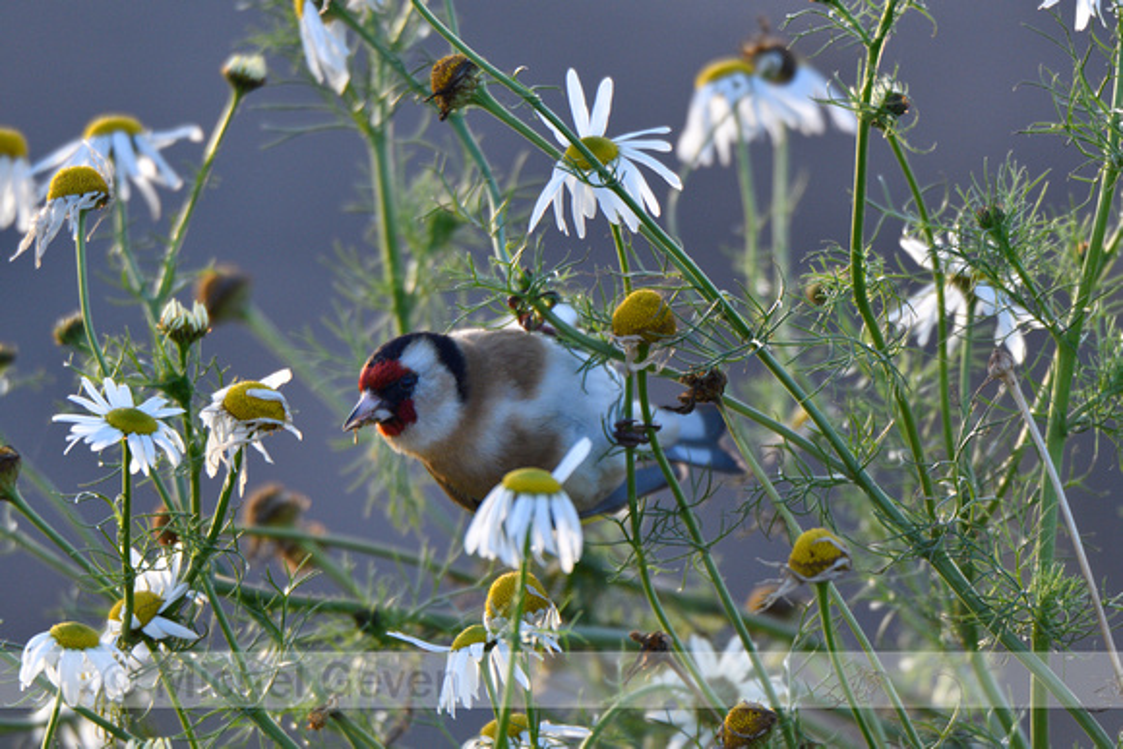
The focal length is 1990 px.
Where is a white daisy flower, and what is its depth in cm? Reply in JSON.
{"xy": [756, 103], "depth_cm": 58.5}
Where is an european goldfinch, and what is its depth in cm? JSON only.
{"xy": [514, 415], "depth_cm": 56.0}
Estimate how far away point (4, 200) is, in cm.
53.0
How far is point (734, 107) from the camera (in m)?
0.566
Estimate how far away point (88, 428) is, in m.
0.404
